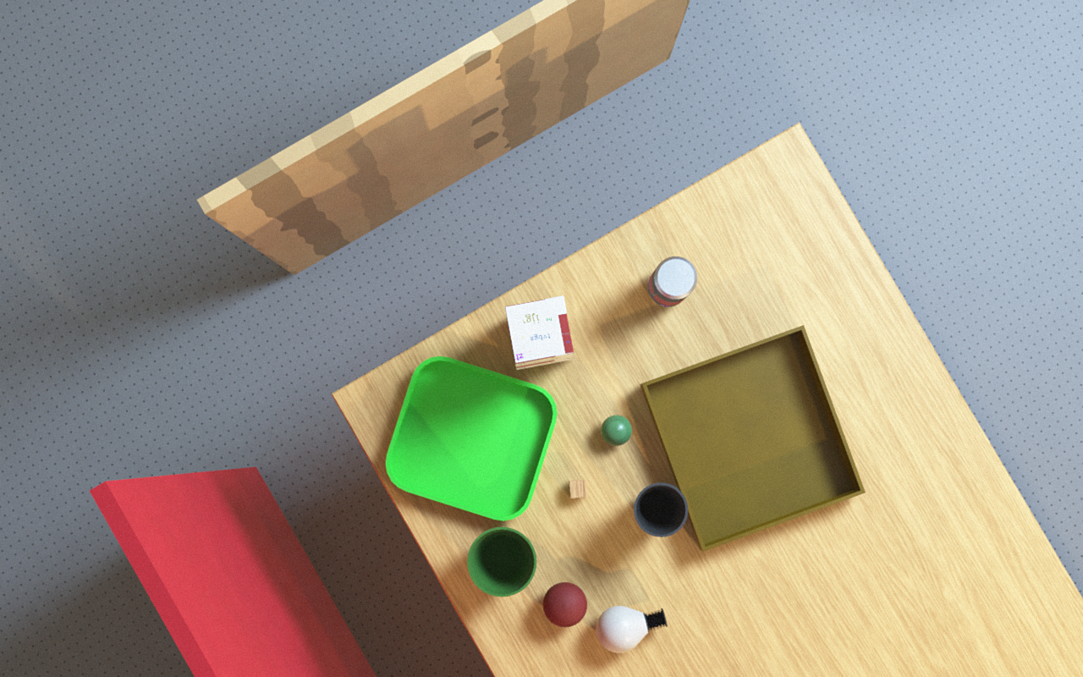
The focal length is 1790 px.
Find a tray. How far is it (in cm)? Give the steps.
Location: (471, 438)
Endpoints: (399, 415), (543, 461)
Size in pixels = sqrt((543 - 399)^2 + (461 - 415)^2) = 151 px
Physical size: about 19.5 cm
Depth = focal length * physical size / size in pixels = 1790 * 19.5 / 151 = 231.2 cm
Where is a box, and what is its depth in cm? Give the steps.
Location: (540, 332)
Endpoints: (534, 302), (545, 364)
Size in pixels = sqrt((545 - 534)^2 + (364 - 302)^2) = 63 px
Physical size: about 7.5 cm
Depth = focal length * physical size / size in pixels = 1790 * 7.5 / 63 = 213.1 cm
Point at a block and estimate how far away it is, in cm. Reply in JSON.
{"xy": [577, 488], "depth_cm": 227.7}
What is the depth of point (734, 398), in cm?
230.6
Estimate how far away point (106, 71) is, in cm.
299.2
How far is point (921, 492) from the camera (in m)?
2.30
